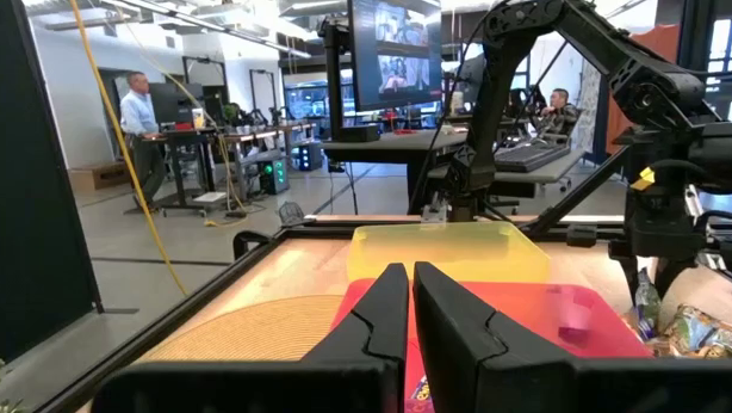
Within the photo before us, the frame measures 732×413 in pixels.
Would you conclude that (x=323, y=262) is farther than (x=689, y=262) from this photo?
Yes

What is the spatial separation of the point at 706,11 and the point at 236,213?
4.456 m

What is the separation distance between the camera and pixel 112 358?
0.424m

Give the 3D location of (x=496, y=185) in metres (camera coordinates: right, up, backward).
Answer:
(0.366, 0.058, -1.076)

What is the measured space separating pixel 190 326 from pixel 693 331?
581mm

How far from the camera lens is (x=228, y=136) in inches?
184.21

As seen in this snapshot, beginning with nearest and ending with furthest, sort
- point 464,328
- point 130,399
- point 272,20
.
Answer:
point 130,399 < point 464,328 < point 272,20

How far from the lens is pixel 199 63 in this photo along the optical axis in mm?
5051

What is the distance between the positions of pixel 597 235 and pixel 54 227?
2680 millimetres

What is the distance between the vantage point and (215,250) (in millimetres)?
3424

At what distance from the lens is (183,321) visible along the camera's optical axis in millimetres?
516

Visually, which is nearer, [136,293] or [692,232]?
[692,232]

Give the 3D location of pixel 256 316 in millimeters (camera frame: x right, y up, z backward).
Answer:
(-144, -146, -511)

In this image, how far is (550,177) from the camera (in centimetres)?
99.9

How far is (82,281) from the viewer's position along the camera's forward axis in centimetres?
240.3

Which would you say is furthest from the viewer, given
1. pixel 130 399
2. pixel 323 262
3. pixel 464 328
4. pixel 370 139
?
pixel 370 139

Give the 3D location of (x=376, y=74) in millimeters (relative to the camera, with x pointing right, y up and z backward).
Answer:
(33, 433, -1269)

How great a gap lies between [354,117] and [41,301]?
2085 mm

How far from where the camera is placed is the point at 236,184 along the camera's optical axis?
196.93 inches

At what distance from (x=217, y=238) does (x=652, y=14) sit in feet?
16.809

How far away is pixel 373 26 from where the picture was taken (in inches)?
48.37

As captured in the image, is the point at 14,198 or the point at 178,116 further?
the point at 178,116

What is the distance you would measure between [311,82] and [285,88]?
37.1 cm
